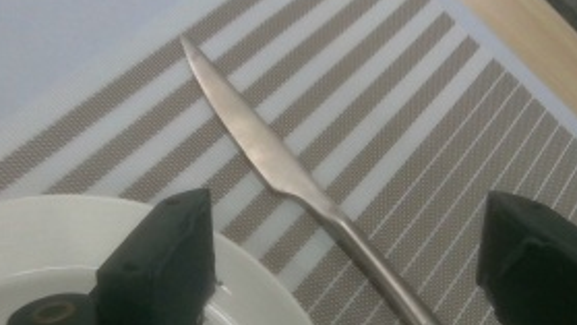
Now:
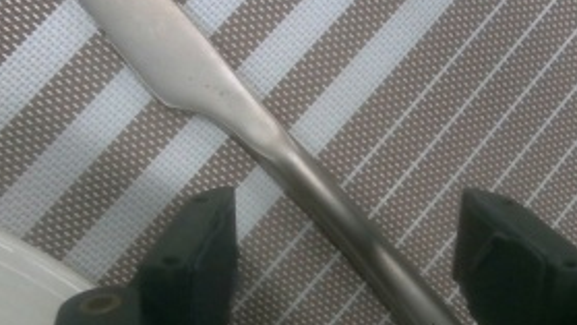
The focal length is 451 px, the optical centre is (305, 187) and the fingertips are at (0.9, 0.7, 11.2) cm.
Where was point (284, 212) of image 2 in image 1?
[335, 254]
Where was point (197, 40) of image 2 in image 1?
[290, 158]
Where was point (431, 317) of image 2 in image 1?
[424, 321]
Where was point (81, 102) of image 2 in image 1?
[222, 193]
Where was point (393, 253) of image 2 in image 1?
[400, 279]
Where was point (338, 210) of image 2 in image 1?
[367, 251]
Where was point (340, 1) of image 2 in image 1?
[365, 138]
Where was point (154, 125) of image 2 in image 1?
[263, 204]
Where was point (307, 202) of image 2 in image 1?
[349, 247]
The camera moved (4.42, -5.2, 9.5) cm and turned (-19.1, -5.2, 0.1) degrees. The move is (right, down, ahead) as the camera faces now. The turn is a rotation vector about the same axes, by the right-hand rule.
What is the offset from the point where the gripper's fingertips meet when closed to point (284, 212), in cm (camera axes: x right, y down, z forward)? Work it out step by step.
Match in image 1: (335, 254)
Lens distortion: small
Corrected for the turn = (335, 254) rotated by (19.1, 5.2, -0.1) degrees = (377, 102)
Disparity in y = 102 - 212 = -110 px
Pixels from centre = 102 - 187 = -85 px
Depth = (focal length * move down - pixels from centre * move ahead) / disparity = (451 * (-5.2) - (-85) * 9.5) / (-110) = (-2345.2 - (-807.5)) / (-110) = -1537.7 / (-110) = 14.0 cm
Right of the camera = (x - centre x) * depth / focal length = (284 - 305) * 14.0 / 451 = -0.7 cm
Down from the camera = (y - centre y) * depth / focal length = (212 - 187) * 14.0 / 451 = 0.8 cm
Offset = (right, down, depth) - fingertips = (-0.7, 0.8, 14.0) - (0.9, 0.7, 11.2) = (-1.6, 0.1, 2.8) cm
Between the fingers? no
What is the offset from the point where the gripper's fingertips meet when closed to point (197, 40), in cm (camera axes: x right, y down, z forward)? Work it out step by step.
Match in image 1: (290, 158)
Lens distortion: small
Corrected for the turn = (290, 158) rotated by (19.1, 5.2, -0.1) degrees = (332, -3)
Disparity in x = 332 - 197 = 135 px
Pixels from centre = 332 - 305 = 27 px
Depth = (focal length * move right - pixels from centre * move ahead) / disparity = (451 * 4.42 - 27 * 9.5) / 135 = (1993.42 - 256.5) / 135 = 1736.92 / 135 = 12.9 cm
Right of the camera = (x - centre x) * depth / focal length = (197 - 305) * 12.9 / 451 = -3.1 cm
Down from the camera = (y - centre y) * depth / focal length = (40 - 187) * 12.9 / 451 = -4.2 cm
Offset = (right, down, depth) - fingertips = (-3.1, -4.2, 12.9) - (0.9, 0.7, 11.2) = (-4.0, -4.9, 1.7) cm
Between the fingers? no
